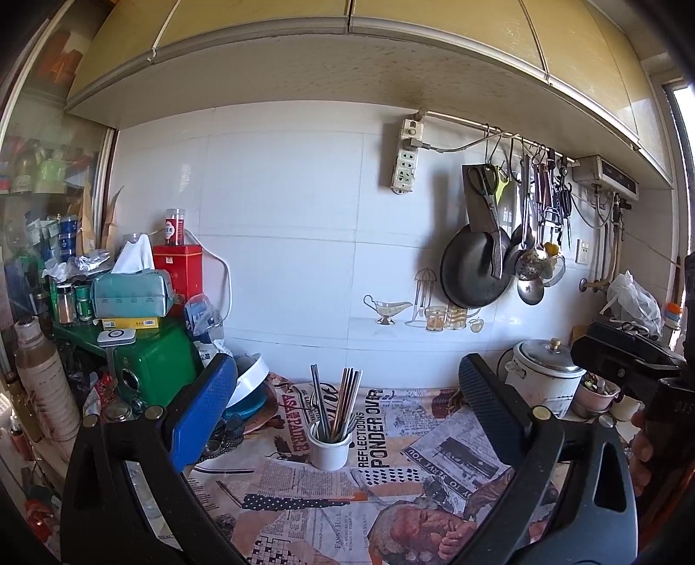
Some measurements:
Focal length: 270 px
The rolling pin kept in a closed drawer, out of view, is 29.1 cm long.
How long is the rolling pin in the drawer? The rolling pin is 29.1 cm long.
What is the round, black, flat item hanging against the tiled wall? It is a frying pan.
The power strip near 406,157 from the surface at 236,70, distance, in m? 0.461 m
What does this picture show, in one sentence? It shows a cluttered kitchen counter with a newspaper-print covering, utensils hanging on a white tiled wall, and the dark jaws of a gripper in the foreground.
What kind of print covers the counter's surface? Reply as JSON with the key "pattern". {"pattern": "newspaper print"}
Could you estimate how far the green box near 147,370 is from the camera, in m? 0.396 m
